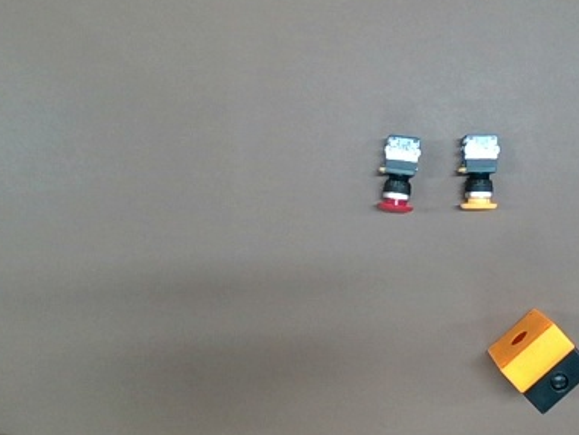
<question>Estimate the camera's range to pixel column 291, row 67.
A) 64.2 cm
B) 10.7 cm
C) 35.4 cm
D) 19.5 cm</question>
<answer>A)</answer>
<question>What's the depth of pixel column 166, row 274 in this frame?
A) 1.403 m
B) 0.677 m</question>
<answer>B)</answer>
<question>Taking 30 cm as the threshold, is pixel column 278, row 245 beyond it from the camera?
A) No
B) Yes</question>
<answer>B)</answer>
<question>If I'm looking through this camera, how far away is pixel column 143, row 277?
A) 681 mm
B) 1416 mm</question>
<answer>A)</answer>
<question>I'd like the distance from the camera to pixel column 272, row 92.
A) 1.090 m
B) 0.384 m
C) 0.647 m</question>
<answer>C)</answer>
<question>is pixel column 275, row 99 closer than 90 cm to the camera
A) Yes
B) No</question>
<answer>A)</answer>
